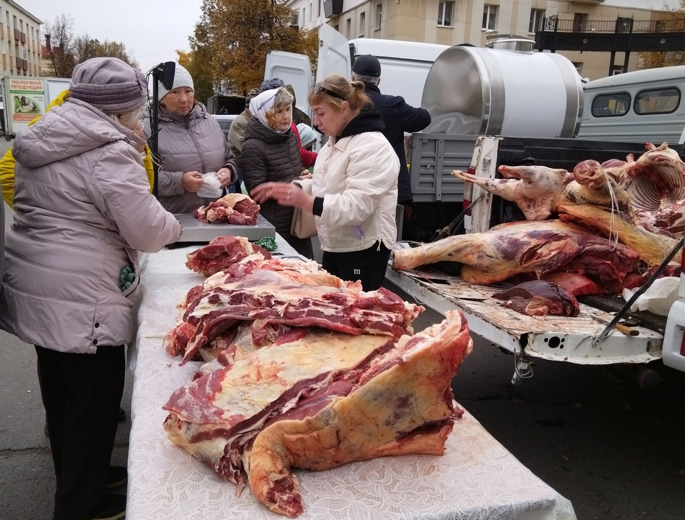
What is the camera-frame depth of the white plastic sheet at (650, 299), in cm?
281.8
